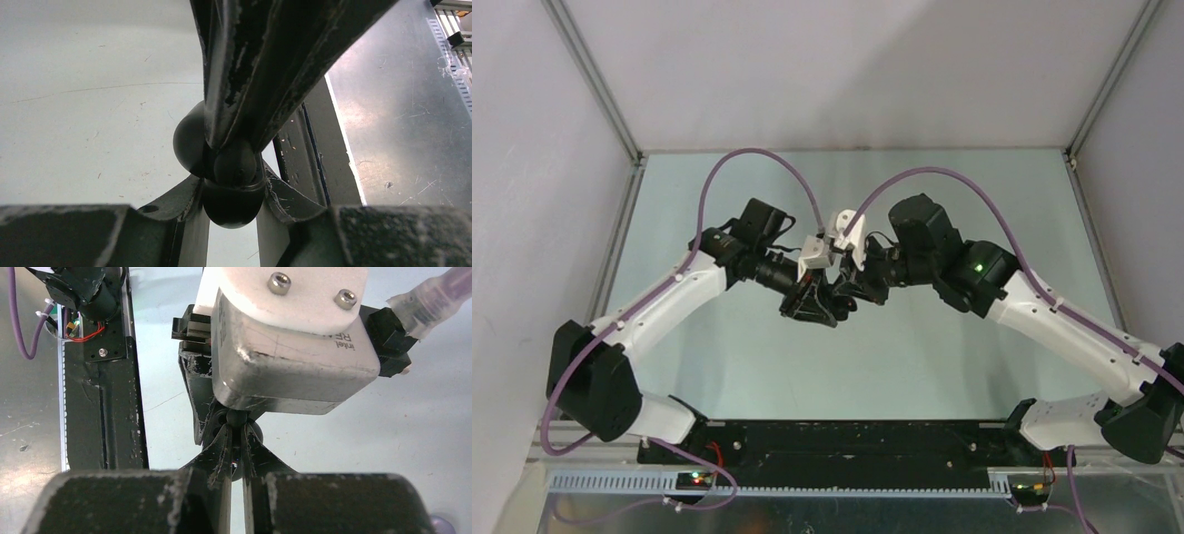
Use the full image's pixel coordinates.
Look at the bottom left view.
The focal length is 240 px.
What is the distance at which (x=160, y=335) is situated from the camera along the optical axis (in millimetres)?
436

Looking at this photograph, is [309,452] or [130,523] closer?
[130,523]

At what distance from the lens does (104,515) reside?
1.20 inches

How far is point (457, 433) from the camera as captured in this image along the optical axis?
0.421 meters

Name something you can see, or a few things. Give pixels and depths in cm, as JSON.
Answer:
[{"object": "black base rail", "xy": [114, 406], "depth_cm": 40.4}, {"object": "small black earbud", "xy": [236, 419], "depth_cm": 14.1}]

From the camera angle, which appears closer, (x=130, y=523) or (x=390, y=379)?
(x=130, y=523)

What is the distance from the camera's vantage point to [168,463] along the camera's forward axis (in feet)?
1.288

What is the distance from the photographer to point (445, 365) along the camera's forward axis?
1.463 ft

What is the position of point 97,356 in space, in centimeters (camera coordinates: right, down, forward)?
(-24.5, -7.8, 41.2)

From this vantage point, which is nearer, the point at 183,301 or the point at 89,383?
the point at 89,383

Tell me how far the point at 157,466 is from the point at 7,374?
30.7 cm

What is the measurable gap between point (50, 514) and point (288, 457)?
39.5 centimetres

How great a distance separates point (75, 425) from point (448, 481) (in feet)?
2.086

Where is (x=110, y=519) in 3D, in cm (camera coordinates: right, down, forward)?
(-1.6, 1.5, 3.0)

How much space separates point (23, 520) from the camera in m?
0.364

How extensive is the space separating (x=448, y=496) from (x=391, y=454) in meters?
0.114

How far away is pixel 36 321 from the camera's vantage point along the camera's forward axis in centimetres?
43.1

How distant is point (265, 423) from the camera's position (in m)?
0.411
